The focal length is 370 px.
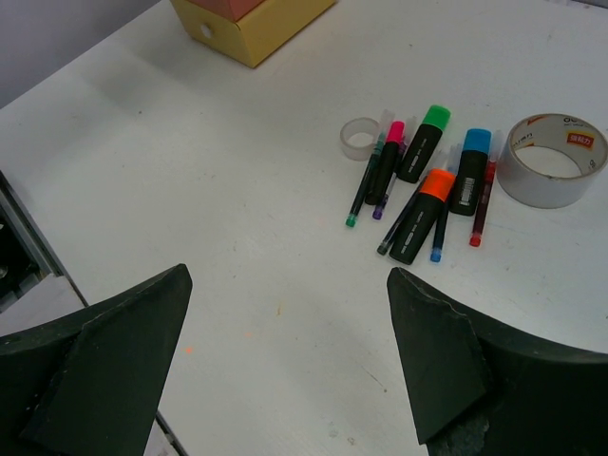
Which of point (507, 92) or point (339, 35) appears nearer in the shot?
point (507, 92)

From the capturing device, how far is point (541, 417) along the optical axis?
0.190 ft

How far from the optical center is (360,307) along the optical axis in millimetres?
352

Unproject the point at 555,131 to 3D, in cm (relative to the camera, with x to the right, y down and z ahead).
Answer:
(25.5, -10.4, 37.4)

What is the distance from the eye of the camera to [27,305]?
0.425m

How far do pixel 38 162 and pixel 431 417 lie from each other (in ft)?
2.123

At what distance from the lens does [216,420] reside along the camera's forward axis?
1.069 ft

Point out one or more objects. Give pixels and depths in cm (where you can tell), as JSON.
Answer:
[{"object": "white table", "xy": [237, 285], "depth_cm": 38.8}, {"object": "grey tape roll", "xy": [551, 160], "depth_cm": 38.7}, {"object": "small clear tape ring", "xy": [359, 139]}]

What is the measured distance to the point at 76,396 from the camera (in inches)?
2.97

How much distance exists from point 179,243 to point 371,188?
22.7 cm

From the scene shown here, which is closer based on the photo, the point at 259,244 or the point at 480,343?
the point at 480,343

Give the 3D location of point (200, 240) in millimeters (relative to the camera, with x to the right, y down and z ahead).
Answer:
(-118, 8, 425)

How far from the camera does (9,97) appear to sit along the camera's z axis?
68.1 centimetres

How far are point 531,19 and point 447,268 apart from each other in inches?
15.38

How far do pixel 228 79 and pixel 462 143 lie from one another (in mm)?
351

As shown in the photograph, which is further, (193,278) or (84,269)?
(84,269)

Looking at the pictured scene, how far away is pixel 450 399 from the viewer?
8.9 cm

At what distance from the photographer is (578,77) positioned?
0.433 metres
